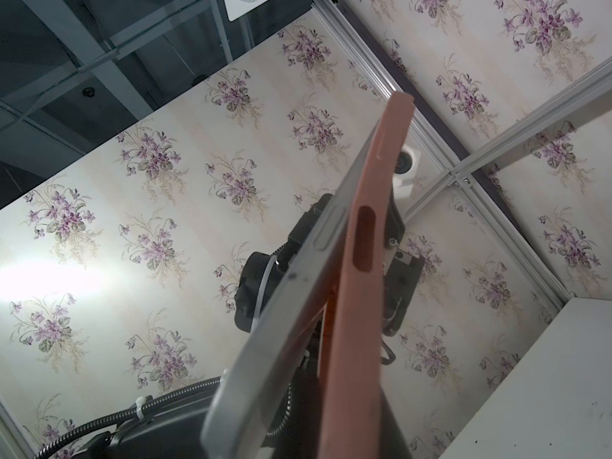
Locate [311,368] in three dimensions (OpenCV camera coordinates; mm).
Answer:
(3, 54, 140)

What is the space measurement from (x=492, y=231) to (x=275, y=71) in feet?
2.186

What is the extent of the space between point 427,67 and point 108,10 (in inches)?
102.60

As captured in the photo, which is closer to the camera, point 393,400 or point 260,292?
point 260,292

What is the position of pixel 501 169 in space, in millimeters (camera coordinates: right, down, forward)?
(475, -137, 731)

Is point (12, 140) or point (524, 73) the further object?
point (12, 140)

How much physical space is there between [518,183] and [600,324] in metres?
0.307

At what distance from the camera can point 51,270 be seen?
723 millimetres

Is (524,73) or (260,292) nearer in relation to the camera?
(260,292)

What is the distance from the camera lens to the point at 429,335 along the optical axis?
746 mm

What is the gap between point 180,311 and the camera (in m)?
0.727

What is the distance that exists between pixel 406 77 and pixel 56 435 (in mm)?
1048

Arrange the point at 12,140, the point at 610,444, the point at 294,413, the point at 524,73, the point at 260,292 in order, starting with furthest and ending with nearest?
the point at 12,140 > the point at 524,73 > the point at 610,444 > the point at 260,292 > the point at 294,413

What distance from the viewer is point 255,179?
0.772m

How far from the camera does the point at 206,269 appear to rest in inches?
29.17

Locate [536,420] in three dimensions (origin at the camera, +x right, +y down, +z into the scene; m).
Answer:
(0.398, 0.307, 0.539)

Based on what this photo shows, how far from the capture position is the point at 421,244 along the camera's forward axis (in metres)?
0.771

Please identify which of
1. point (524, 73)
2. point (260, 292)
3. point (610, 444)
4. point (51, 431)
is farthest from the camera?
point (51, 431)

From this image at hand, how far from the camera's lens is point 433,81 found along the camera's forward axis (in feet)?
2.439

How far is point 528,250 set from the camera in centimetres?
73.6

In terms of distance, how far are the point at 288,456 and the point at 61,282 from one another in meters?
0.820

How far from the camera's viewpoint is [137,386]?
2.307ft

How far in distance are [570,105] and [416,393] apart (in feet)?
1.998
